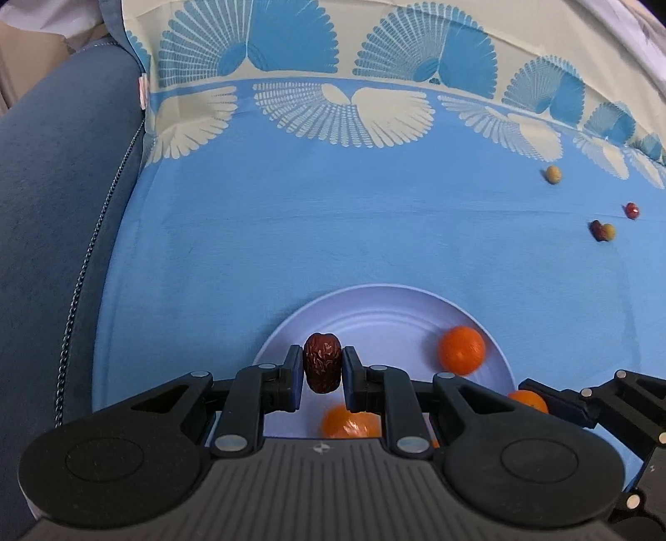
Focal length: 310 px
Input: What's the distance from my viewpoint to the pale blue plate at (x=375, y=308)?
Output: 239 millimeters
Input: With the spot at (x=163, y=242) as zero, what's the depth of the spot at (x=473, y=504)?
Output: -235 millimeters
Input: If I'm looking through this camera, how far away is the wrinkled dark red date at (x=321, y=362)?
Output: 135 millimeters
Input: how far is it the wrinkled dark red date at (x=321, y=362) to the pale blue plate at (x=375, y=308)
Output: 112 millimeters
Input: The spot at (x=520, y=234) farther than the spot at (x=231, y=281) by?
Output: 51 millimeters
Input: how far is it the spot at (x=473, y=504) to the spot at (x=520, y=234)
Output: 355 millimeters
